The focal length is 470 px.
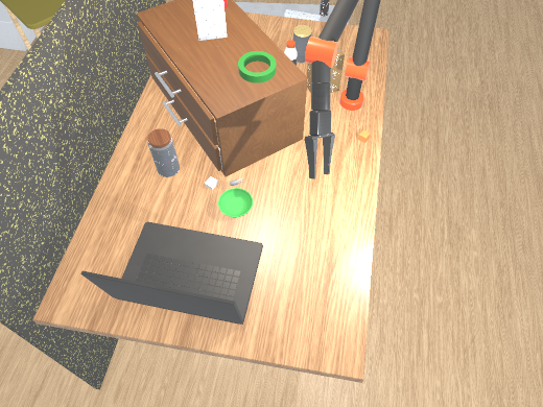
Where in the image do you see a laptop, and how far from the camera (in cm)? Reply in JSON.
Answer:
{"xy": [189, 271], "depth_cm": 127.0}

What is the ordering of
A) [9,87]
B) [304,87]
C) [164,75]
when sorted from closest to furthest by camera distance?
[9,87] < [304,87] < [164,75]

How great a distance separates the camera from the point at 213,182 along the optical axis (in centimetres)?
142.9

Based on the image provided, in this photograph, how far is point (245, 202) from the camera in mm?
1399

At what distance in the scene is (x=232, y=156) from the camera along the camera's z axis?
1.398 meters

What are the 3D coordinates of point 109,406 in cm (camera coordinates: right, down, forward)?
(-63.7, 79.8, 188.0)

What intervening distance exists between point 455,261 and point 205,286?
142.6 cm

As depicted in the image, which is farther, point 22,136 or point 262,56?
point 262,56

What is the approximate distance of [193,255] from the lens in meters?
1.299

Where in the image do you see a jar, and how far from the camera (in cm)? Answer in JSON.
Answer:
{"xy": [163, 152], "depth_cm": 135.6}

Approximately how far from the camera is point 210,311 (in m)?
1.128

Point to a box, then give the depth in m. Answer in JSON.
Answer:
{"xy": [209, 8], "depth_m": 1.334}

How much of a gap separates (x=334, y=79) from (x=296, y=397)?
1.237 metres

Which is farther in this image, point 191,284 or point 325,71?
point 191,284

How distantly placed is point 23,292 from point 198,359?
870mm

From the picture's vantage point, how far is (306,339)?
1181 mm

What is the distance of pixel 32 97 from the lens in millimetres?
1210

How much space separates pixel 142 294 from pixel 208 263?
22.1cm

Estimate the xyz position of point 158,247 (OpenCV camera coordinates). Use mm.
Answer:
(-312, 122, 1312)

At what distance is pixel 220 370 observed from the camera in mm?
1950
